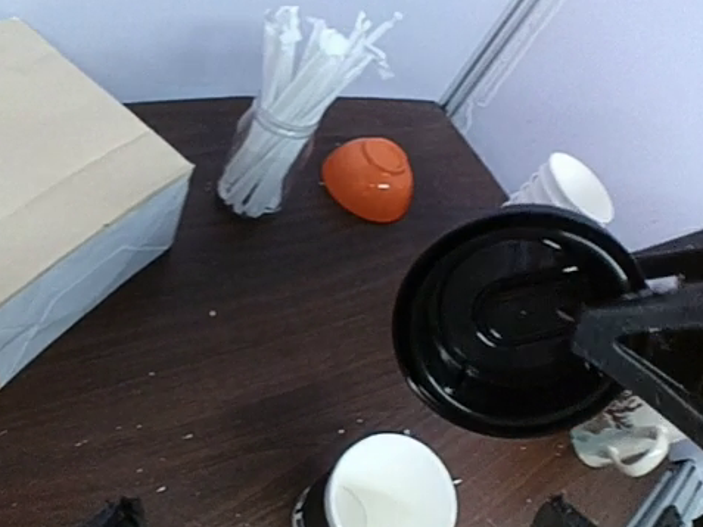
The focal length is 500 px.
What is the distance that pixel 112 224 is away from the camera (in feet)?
1.000

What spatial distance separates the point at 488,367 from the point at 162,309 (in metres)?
0.308

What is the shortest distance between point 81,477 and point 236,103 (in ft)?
1.548

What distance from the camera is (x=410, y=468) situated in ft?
0.977

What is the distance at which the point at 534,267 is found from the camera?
16.2cm

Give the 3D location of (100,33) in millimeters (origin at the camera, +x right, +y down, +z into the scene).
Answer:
(-262, -246, 440)

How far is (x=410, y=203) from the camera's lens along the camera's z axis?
62.7 cm

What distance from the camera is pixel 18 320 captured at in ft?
0.868

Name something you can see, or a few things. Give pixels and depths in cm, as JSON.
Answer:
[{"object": "mug", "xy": [615, 442], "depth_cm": 46.0}]

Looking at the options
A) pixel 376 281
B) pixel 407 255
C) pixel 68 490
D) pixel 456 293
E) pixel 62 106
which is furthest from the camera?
pixel 407 255

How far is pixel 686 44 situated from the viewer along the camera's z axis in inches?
20.65

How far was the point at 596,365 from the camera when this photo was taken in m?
0.151

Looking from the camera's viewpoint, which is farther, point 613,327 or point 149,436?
point 149,436

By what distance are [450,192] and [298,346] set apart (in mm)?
353

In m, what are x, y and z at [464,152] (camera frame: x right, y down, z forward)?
(0.182, -0.179, 0.770)

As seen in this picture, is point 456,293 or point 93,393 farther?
point 93,393

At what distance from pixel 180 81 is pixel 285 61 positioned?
267mm

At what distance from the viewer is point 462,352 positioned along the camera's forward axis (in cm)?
18.0
